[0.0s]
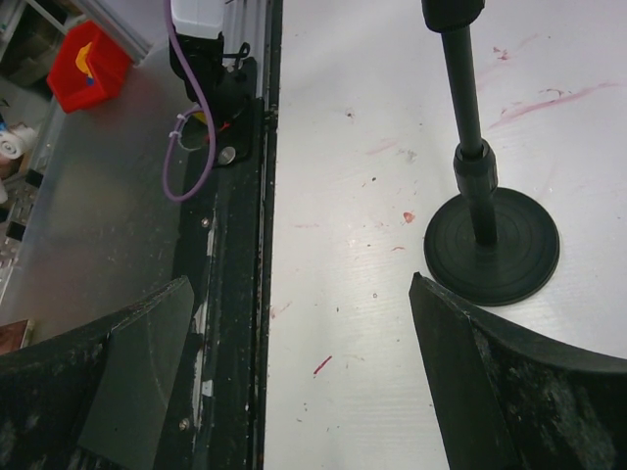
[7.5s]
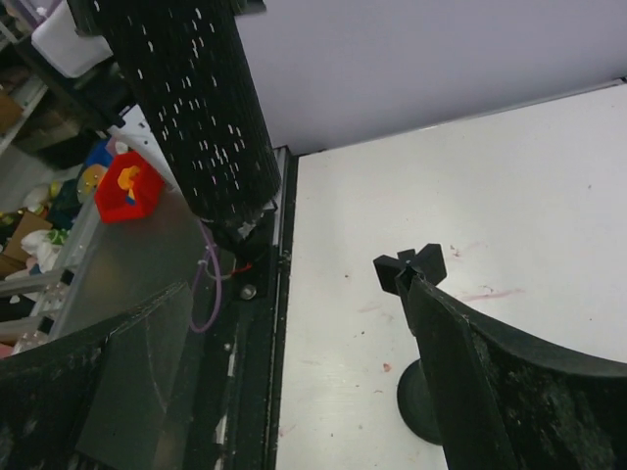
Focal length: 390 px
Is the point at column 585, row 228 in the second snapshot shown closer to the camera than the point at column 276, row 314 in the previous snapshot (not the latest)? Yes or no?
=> No.
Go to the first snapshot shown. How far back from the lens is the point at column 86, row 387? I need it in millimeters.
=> 81 millimetres.
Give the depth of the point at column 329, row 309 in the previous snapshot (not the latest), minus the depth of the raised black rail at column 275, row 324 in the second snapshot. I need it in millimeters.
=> -256 millimetres.
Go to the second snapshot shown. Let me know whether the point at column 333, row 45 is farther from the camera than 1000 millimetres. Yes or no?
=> No.
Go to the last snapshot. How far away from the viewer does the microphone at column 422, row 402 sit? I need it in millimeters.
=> 494 millimetres.
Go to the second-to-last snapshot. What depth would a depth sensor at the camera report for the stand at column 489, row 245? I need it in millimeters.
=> 328 millimetres.
